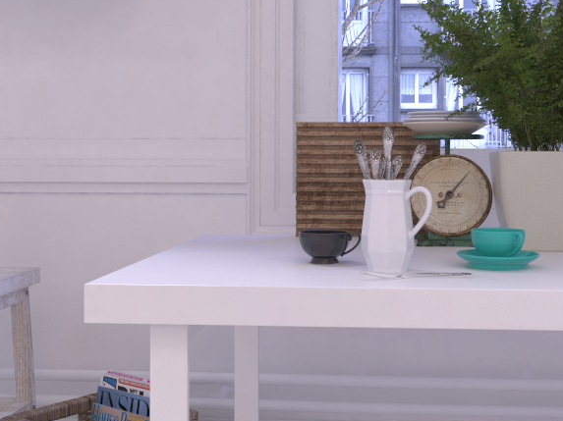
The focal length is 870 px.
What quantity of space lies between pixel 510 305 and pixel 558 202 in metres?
0.47

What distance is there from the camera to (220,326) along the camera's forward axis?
2.15 m

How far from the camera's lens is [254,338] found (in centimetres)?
180

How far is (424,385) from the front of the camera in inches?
79.9

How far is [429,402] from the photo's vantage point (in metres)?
2.10

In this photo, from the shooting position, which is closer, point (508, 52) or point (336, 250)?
point (336, 250)

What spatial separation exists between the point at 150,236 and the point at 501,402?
0.93 meters

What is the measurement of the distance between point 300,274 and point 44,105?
119cm

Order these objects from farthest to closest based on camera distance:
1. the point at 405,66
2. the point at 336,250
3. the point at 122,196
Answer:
the point at 405,66 → the point at 122,196 → the point at 336,250

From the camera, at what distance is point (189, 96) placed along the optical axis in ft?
6.96

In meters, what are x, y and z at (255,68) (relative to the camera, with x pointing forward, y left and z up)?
(2.09, 0.06, 0.34)

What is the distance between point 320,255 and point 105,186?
3.19 feet

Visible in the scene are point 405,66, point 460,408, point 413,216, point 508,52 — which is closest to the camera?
point 508,52

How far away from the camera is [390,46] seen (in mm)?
5346

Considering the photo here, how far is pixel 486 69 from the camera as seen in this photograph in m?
1.46

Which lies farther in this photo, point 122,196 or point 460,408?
point 122,196

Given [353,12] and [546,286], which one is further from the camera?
[353,12]

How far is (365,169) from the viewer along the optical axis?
1.25 meters

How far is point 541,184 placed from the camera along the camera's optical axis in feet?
4.81

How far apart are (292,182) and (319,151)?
0.34m

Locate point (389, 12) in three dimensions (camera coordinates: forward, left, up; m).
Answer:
(5.33, -0.67, 1.23)

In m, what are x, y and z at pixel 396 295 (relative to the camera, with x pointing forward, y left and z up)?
(1.08, -0.14, -0.11)

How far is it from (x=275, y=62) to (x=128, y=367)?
0.83 metres
